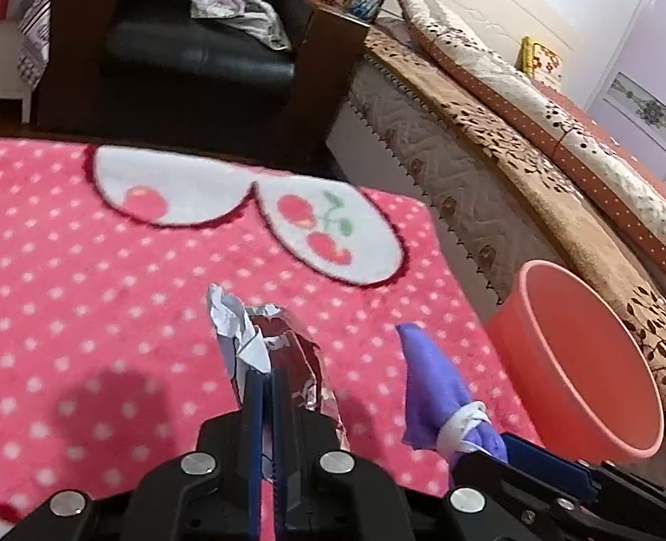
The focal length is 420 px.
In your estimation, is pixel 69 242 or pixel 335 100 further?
pixel 335 100

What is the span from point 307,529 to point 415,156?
3.302 feet

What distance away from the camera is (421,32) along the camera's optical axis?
1301 mm

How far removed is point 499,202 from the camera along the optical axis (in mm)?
777

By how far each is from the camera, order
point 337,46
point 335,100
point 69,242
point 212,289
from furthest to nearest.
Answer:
point 335,100 > point 337,46 > point 69,242 > point 212,289

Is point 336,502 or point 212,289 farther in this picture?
point 212,289

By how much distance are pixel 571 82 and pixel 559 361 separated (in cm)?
270.8

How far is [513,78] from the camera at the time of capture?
3.453ft

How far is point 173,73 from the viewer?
994mm

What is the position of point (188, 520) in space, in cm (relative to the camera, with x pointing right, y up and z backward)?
(-2.4, -4.6, -6.3)

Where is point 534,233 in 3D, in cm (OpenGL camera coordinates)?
(37.1, 6.7, -70.5)

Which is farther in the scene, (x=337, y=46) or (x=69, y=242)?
(x=337, y=46)

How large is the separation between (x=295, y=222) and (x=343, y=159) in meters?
1.02

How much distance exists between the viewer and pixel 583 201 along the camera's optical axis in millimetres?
795

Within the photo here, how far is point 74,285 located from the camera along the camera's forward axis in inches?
7.43

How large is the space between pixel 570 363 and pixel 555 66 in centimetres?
222.7

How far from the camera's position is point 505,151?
31.80 inches

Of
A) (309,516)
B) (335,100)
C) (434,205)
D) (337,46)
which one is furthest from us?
(335,100)

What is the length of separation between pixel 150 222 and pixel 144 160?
0.06 meters

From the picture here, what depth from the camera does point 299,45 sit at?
109.3cm

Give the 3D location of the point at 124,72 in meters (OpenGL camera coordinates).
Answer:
(-0.539, 0.539, -0.938)

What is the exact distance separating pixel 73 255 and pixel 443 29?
1.45 meters

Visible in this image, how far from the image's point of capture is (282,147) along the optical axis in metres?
1.30
